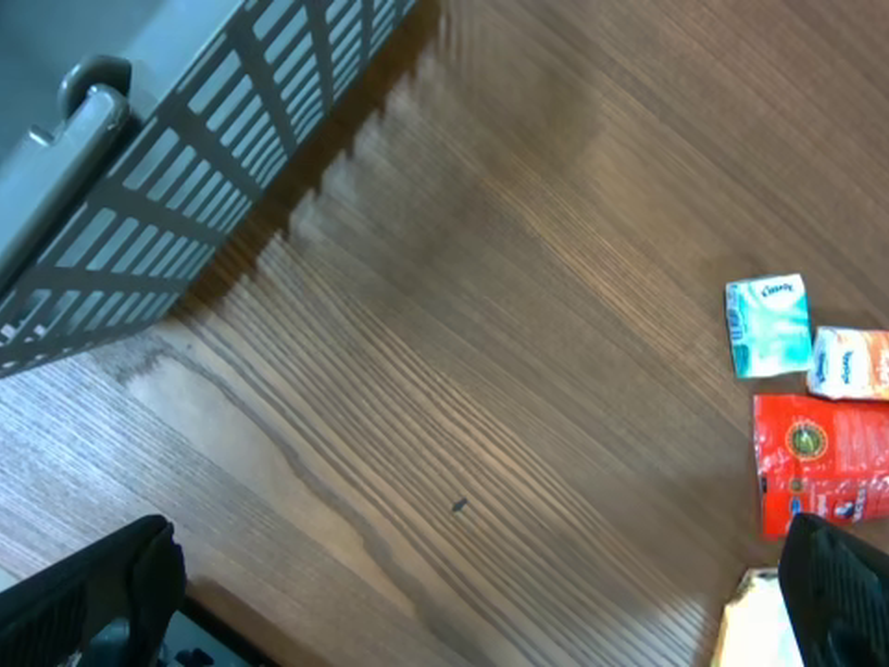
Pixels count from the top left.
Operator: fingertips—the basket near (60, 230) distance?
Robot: about 17.8cm
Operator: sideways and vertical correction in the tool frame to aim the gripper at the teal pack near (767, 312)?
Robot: 20.8cm right, then 10.5cm down
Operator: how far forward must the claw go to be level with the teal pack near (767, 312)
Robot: about 33.1cm
